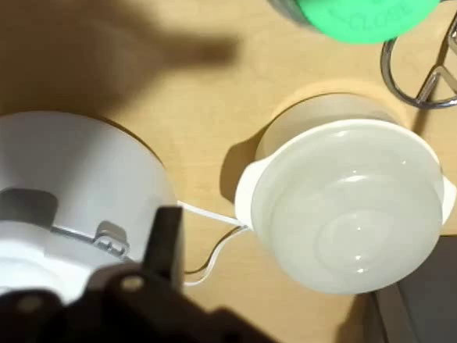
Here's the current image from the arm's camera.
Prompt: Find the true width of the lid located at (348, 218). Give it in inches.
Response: 7.5 inches

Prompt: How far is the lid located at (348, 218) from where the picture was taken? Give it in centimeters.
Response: 55.5 centimeters

